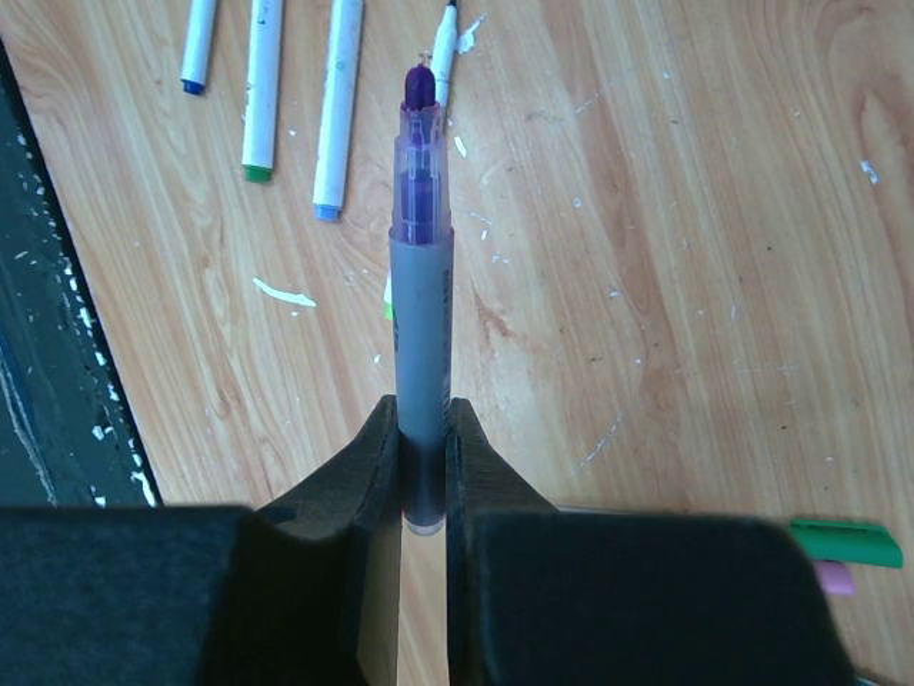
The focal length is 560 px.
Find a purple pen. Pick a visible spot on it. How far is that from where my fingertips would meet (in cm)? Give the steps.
Where the fingertips would meet: pixel (428, 412), depth: about 14.9 cm
Purple pen: pixel (420, 232), depth: about 8.8 cm
Ahead = object depth - fingertip depth = 8.8 - 14.9 = -6.1 cm
Right of the fingertips: about 0.1 cm
Down from the fingertips: about -3.6 cm
Total distance = sqrt(ahead^2 + right^2 + down^2) = sqrt((-6.1)^2 + 0.1^2 + (-3.6)^2) = 7.1 cm
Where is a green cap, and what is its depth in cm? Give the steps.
Position in the image: (843, 542)
Opposite edges: (844, 562), (848, 522)
Apparent size = sqrt((848 - 844)^2 + (562 - 522)^2) = 40 px
Physical size: about 1.5 cm
Distance = focal length * physical size / apparent size = 560 * 1.5 / 40 = 21.0 cm
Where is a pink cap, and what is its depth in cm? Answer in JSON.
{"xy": [836, 579], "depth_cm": 21.5}
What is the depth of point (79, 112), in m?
0.277
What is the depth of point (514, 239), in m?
0.233
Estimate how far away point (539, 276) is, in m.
0.233
